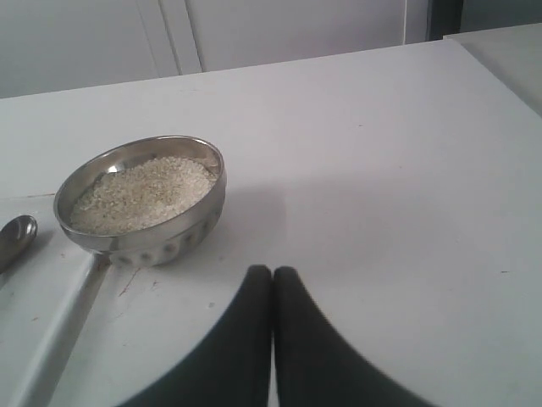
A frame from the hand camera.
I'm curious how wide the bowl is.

13.3 centimetres

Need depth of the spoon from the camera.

40.0 centimetres

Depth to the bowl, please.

31.5 centimetres

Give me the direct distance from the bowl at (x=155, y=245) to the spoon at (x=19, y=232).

17.3 centimetres

